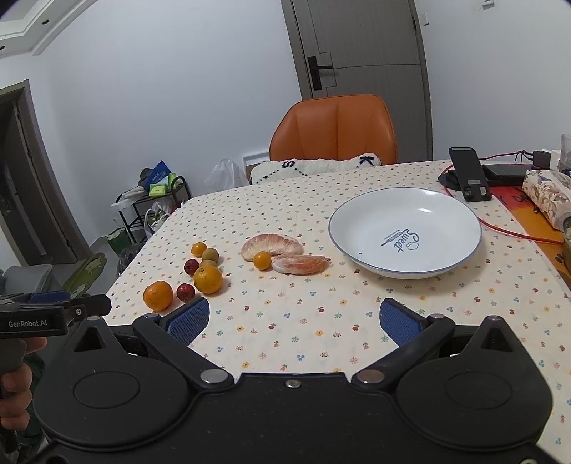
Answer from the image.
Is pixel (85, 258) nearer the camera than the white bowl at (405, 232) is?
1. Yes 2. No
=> 2
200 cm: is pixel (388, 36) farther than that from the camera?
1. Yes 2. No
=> 2
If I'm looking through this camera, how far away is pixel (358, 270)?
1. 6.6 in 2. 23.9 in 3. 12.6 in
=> 3
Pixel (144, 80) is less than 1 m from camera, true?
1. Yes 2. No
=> 2
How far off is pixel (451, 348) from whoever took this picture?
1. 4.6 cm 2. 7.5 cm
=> 2
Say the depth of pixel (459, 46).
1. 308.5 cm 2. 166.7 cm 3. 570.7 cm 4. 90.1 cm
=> 4
